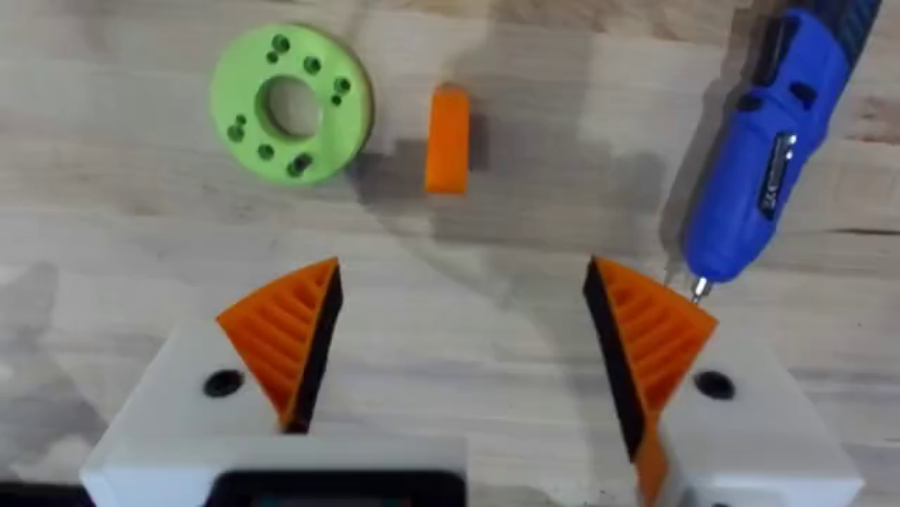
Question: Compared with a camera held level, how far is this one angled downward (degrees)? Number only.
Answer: 67

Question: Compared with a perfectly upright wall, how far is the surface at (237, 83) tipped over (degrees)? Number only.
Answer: 86

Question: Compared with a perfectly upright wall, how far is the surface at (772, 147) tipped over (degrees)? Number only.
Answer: 72

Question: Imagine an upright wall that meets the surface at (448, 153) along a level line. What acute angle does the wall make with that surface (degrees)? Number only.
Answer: 45

